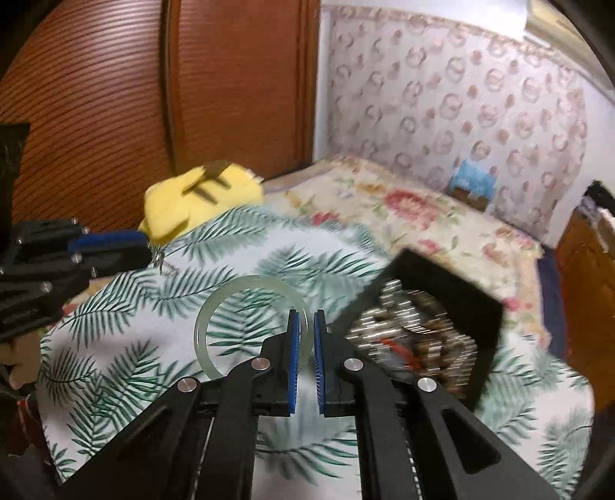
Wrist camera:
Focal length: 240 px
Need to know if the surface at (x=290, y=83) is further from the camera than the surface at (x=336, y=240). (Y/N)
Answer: Y
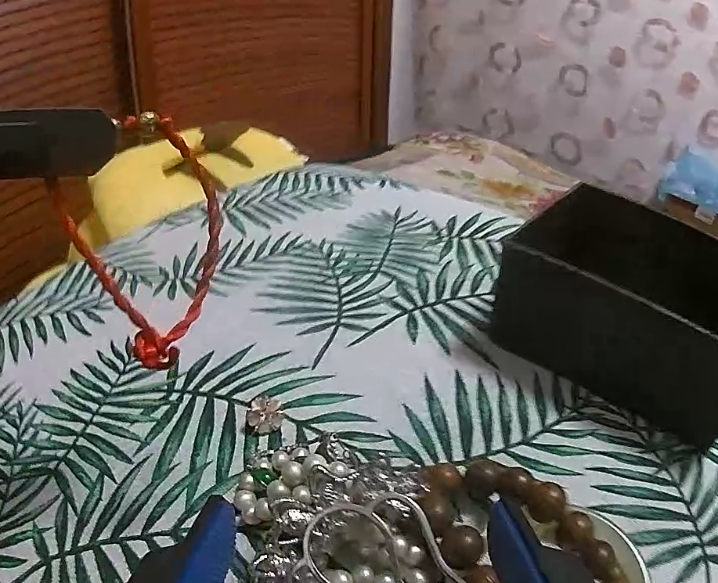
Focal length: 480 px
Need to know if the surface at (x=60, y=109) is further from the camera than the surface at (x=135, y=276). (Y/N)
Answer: N
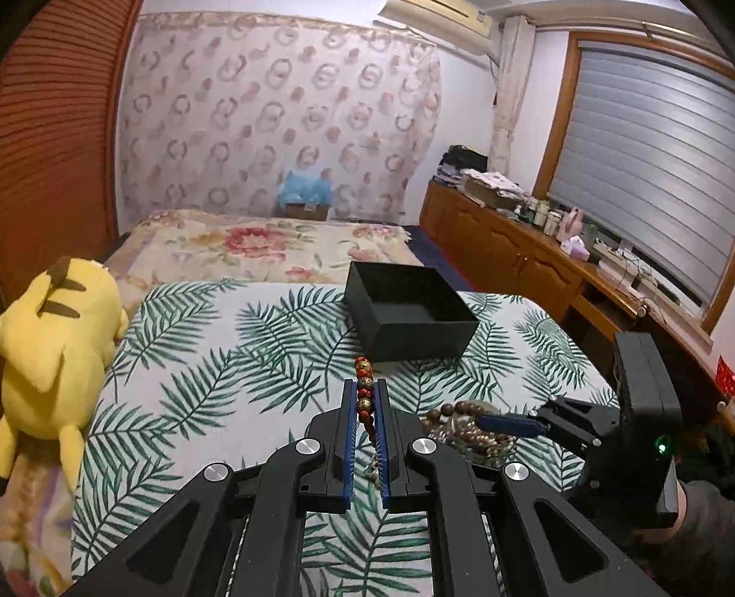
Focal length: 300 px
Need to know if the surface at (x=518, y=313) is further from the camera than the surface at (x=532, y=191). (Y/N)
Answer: N
